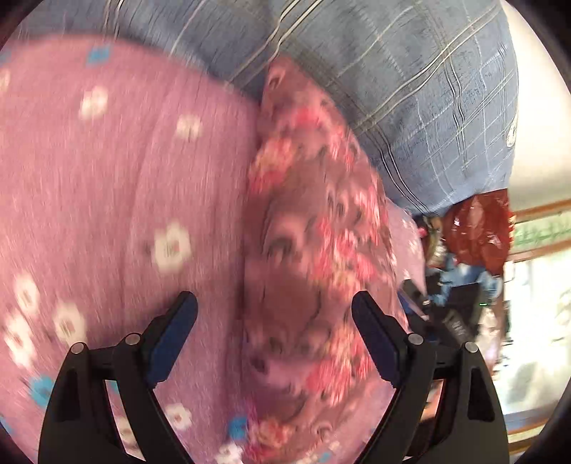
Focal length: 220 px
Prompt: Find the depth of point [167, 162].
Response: 0.129 m

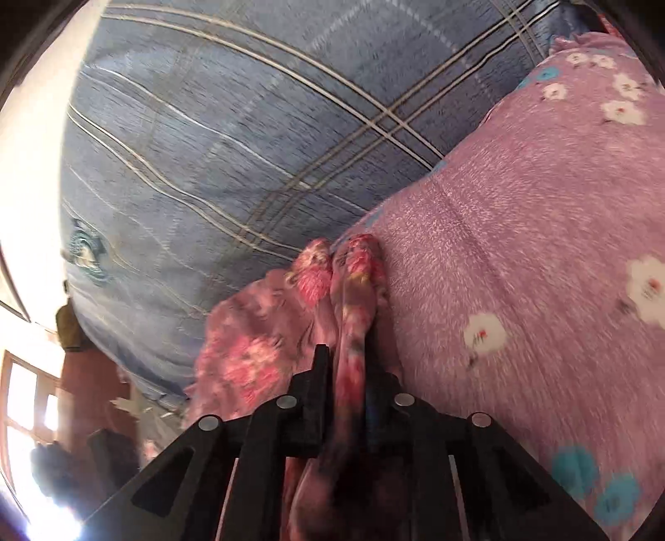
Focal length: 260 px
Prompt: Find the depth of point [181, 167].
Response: 0.175 m

